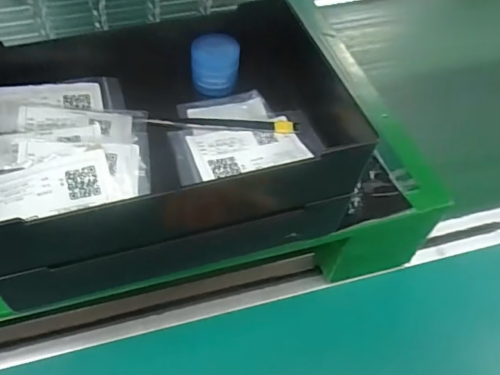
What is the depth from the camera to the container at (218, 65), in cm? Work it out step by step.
Edges: (215, 33), (215, 97)
Actual span parallel to the image plane ≈ 5.0 cm
Apparent span = 97 - 33 = 64 px
Focal length ≈ 470 px
Distance from the camera = focal length × actual span / apparent span = 470 × 5.0 / 64 = 36.7 cm
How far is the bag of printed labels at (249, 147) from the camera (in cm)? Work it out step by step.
Edges: (179, 179), (313, 153)
Actual span parallel to the image plane ≈ 10.2 cm
Apparent span = √((313 - 179)² + (179 - 153)²) = 136 px
Distance from the camera = focal length × actual span / apparent span = 470 × 10.2 / 136 = 35.2 cm
